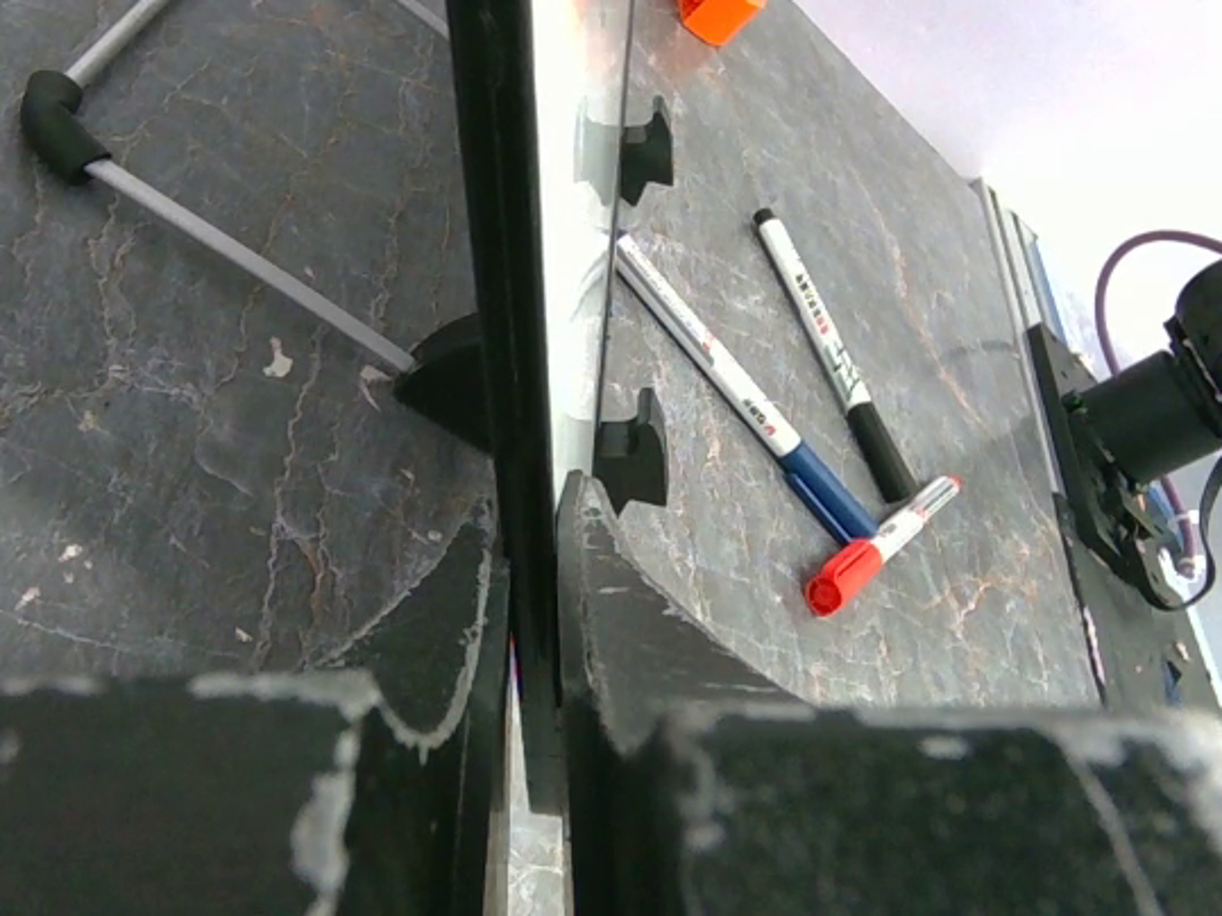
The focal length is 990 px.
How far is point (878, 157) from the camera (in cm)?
63.8
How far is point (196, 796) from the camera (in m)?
0.032
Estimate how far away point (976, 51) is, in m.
0.744
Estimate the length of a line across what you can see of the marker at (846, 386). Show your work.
True size ≈ 13.7 cm
Edges: (757, 213), (905, 499)
Apparent size = √((905 − 757)² + (499 − 213)²) = 322 px
